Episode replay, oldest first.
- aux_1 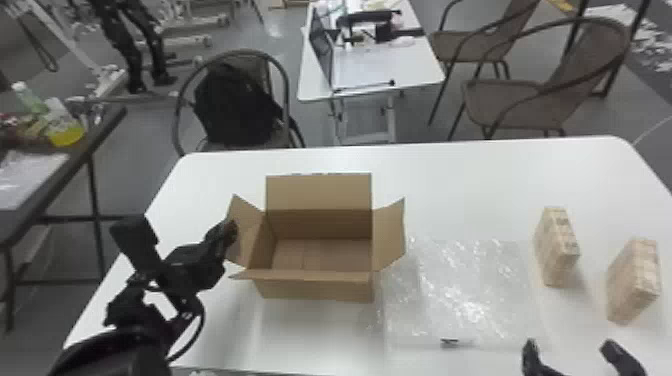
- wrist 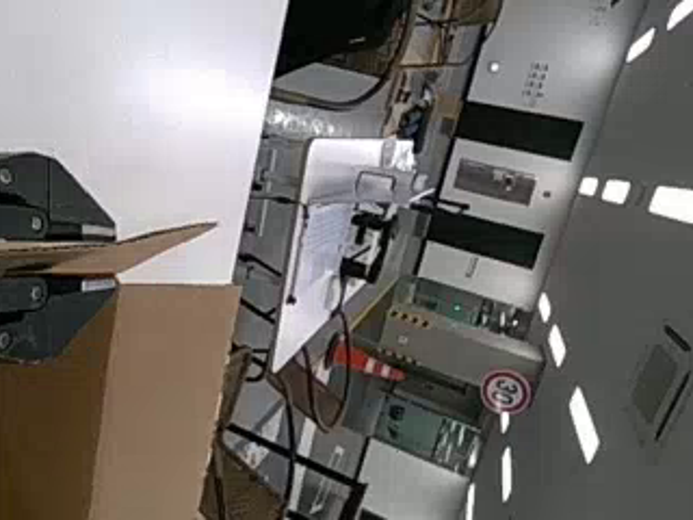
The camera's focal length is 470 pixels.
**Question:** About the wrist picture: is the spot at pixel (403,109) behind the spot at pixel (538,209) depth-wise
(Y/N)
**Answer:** N.

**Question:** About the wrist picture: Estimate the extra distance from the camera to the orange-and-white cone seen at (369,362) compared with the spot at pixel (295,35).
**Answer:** Approx. 12.5 feet.

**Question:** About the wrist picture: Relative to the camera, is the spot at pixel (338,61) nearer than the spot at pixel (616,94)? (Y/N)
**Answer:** Y.

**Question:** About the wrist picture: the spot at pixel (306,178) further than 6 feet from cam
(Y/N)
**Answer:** N.

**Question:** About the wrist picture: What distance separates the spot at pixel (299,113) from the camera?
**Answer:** Approx. 10.0 feet.

